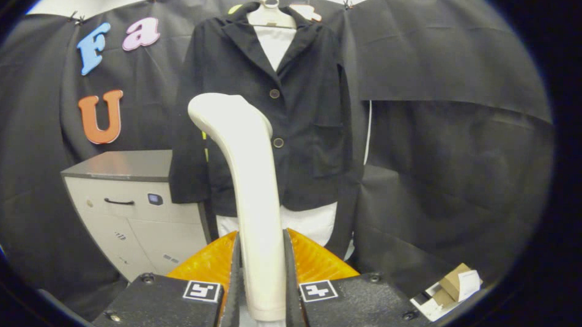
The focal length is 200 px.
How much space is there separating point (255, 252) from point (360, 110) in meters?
1.071

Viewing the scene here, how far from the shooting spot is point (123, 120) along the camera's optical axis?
688 millimetres

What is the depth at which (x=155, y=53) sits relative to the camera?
632mm

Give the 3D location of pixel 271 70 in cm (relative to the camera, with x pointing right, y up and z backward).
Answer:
(-3.9, 24.5, -40.7)

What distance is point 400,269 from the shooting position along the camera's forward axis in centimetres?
84.4

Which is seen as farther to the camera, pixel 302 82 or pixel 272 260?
pixel 302 82

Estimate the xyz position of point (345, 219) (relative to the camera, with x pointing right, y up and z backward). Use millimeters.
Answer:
(352, -407, -1184)

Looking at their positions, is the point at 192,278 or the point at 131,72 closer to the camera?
the point at 192,278

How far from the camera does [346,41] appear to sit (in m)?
0.923

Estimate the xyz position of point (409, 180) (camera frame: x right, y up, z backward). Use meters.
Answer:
(0.605, -0.107, -0.866)

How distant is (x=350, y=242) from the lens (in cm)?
126.9

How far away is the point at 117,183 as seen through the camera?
0.383 meters

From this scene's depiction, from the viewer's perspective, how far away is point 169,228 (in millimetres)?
464

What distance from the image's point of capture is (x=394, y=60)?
692mm

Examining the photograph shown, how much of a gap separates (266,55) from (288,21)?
0.581ft

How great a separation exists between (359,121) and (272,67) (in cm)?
75.0

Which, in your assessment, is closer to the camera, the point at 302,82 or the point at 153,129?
the point at 302,82

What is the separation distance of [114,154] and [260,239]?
0.866 meters

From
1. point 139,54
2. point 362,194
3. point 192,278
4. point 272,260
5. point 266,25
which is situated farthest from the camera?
point 362,194

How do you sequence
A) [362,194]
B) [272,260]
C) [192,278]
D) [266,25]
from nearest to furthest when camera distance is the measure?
[192,278], [272,260], [266,25], [362,194]

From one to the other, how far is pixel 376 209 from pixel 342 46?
1121 millimetres

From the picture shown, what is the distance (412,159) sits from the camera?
81.9 cm

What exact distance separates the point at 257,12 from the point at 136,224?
2.697 feet
